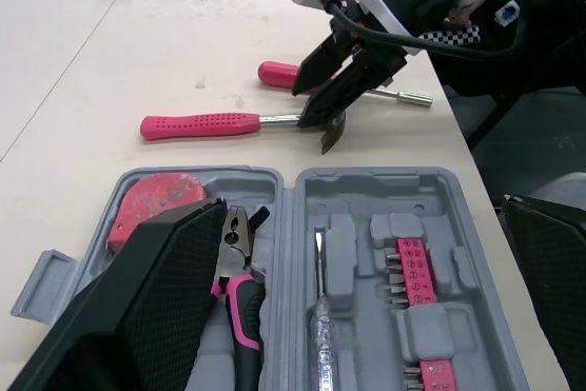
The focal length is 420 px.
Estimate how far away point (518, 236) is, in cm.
9.7
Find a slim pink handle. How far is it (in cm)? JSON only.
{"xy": [228, 123], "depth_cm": 34.6}
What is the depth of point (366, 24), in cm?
29.6
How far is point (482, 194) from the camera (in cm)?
30.7
